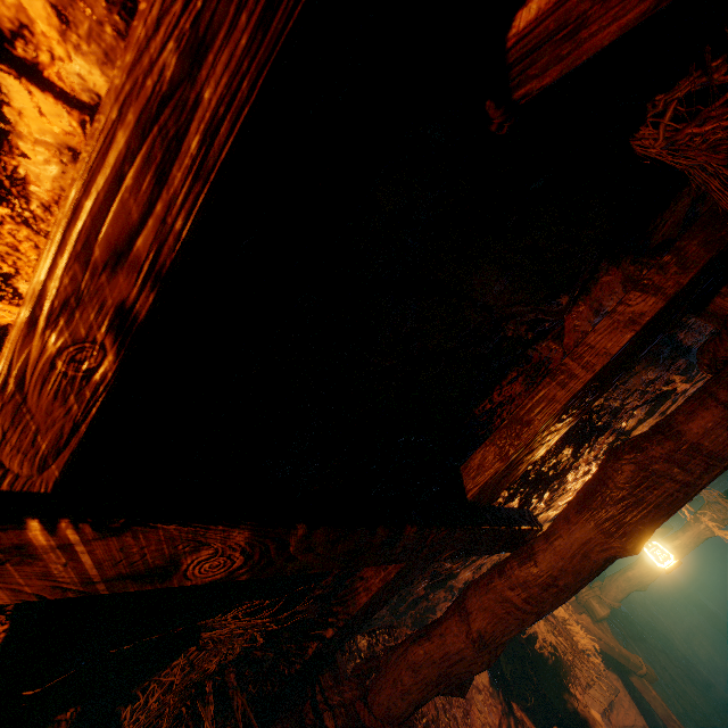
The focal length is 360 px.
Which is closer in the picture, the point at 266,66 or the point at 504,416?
the point at 266,66

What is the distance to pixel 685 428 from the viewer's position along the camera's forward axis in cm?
183

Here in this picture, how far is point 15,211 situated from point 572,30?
1.10 meters

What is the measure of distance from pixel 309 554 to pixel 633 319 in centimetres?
169

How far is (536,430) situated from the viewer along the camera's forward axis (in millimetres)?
1798

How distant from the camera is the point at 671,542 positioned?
20.6 feet

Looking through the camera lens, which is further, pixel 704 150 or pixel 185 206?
pixel 704 150

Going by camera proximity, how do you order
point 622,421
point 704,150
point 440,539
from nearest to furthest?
point 704,150 < point 440,539 < point 622,421

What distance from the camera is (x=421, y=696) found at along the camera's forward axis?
242 cm

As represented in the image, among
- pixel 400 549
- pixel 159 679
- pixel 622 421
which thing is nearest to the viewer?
pixel 400 549

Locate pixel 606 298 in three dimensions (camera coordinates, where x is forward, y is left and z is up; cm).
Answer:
(211, -141, 38)

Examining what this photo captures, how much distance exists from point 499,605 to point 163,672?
1.91m

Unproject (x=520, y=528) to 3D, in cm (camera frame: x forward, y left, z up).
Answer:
(225, -97, -101)

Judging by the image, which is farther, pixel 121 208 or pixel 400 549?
pixel 400 549

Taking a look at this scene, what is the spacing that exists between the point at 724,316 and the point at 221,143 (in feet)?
7.56

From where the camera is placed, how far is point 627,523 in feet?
6.24

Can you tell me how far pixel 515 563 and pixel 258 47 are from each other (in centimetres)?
256

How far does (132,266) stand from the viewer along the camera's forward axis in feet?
1.91

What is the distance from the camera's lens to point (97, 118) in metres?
0.48

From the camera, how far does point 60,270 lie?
0.55m

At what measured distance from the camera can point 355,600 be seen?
2.24 m

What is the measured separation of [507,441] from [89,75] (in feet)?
6.45

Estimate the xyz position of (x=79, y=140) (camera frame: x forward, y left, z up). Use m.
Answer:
(0.69, 0.54, 0.42)
